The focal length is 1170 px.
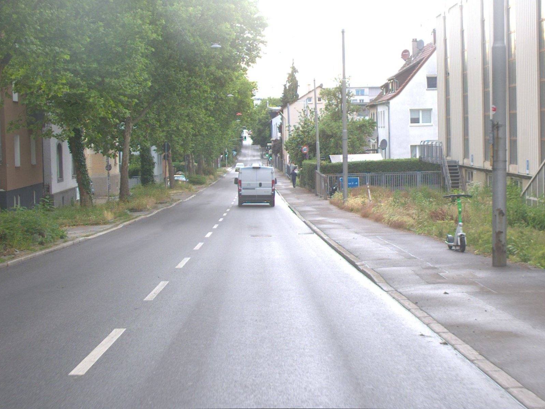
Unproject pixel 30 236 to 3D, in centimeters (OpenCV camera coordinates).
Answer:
(-532, 70, 2571)

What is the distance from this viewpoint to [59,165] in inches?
2655

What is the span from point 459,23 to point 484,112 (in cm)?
897

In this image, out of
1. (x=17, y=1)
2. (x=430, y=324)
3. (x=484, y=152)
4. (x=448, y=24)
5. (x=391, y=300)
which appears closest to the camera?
(x=430, y=324)

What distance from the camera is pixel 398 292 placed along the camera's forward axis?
1644cm

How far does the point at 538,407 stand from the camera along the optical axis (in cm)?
797

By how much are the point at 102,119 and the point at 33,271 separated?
1086 inches

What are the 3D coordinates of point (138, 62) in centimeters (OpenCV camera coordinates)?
(-479, -502, 4159)

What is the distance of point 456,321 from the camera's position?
12.9 m

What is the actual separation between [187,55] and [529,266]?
41506mm

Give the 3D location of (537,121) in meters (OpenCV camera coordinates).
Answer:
(11.18, -3.48, 49.21)

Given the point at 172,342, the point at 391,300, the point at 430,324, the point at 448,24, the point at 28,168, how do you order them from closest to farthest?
1. the point at 172,342
2. the point at 430,324
3. the point at 391,300
4. the point at 28,168
5. the point at 448,24

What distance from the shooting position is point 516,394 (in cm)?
860

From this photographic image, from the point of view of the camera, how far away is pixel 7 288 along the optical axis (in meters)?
17.5

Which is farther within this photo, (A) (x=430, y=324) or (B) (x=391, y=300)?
(B) (x=391, y=300)

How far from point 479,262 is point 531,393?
38.6ft

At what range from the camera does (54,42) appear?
3119 cm

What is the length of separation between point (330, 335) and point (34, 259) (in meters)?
13.1

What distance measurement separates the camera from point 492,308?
13.8 metres

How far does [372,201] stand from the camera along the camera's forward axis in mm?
50838

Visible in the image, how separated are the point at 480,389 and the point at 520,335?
293 centimetres

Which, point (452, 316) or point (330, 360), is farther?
point (452, 316)

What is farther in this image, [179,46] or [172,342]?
[179,46]
